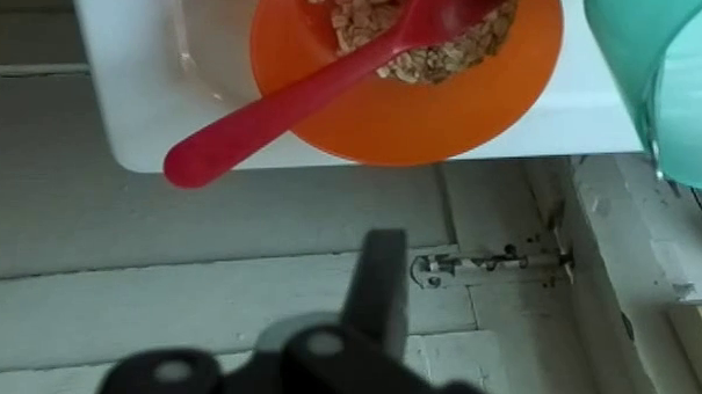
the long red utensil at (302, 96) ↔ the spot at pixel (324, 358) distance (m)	0.22
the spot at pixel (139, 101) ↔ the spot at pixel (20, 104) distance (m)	0.47
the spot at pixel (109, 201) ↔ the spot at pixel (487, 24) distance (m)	0.45
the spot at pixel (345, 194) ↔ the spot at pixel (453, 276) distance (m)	0.12
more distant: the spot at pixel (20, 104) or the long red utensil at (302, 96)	spot at pixel (20, 104)
